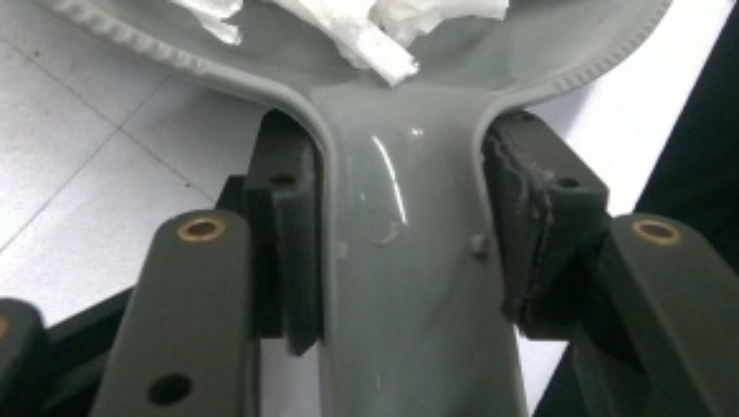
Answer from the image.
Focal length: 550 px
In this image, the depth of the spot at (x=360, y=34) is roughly 10 centimeters.
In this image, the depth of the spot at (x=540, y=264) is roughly 8 centimeters.
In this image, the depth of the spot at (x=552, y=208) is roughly 8 centimeters.
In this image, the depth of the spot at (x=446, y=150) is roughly 9 centimeters.
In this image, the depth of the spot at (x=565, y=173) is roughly 8 centimeters.
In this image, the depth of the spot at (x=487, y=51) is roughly 12 centimeters.
